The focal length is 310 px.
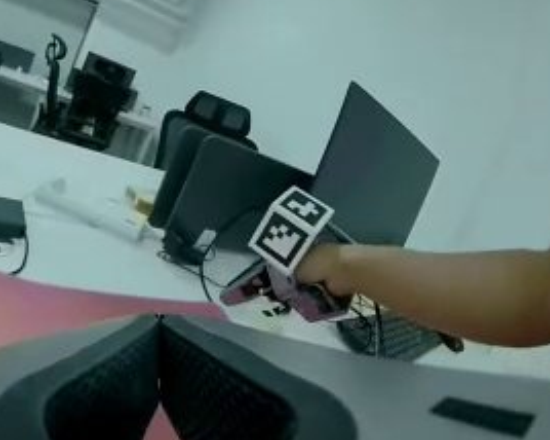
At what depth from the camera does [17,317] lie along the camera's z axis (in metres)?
0.264

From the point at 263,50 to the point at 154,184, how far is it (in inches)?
63.23

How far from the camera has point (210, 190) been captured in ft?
2.062

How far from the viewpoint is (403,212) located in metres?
1.002

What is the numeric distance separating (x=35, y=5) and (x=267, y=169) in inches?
133.84

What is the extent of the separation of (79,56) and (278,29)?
2.194 metres

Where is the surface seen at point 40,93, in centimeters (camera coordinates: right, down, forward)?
(-198.9, -108.4, 199.3)

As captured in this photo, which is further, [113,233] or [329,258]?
[113,233]

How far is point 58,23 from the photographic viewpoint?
7.443 feet

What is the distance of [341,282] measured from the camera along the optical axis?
40.6cm

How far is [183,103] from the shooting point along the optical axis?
8.995 ft

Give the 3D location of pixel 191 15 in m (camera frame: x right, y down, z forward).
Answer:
(-0.796, -2.299, 2.938)

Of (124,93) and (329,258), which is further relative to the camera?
(124,93)

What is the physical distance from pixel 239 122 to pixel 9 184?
1259 millimetres

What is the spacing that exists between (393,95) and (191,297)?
1358 mm

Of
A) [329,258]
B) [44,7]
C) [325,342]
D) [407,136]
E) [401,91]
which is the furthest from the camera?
[44,7]

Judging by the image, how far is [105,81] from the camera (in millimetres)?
2078

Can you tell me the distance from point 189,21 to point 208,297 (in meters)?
3.487

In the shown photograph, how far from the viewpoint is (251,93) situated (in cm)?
211.8

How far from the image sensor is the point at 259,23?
2.163 meters

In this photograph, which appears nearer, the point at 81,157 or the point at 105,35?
the point at 81,157

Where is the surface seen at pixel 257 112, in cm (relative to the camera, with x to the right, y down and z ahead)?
(-9.3, -72.7, 205.9)

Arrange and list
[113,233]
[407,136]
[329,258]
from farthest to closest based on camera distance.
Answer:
[407,136]
[113,233]
[329,258]
